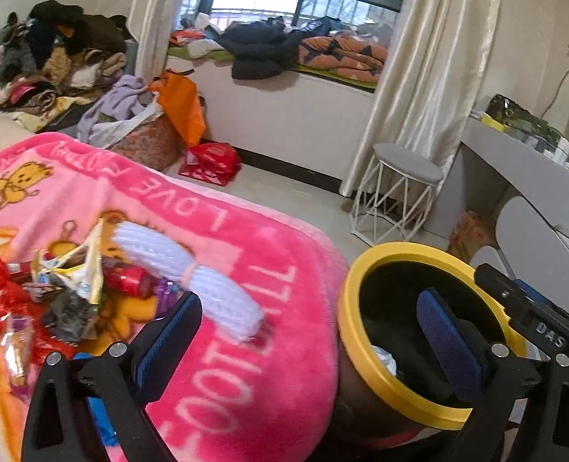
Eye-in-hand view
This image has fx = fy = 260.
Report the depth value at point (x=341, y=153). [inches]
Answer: Around 56.3 inches.
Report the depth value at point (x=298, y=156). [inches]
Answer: Around 60.3 inches.
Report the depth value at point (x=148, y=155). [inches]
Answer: Around 49.0 inches.
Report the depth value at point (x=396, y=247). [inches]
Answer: Around 13.6 inches.
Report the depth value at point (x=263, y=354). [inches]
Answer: Around 8.6 inches.
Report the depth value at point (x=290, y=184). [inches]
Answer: Around 61.8 inches.
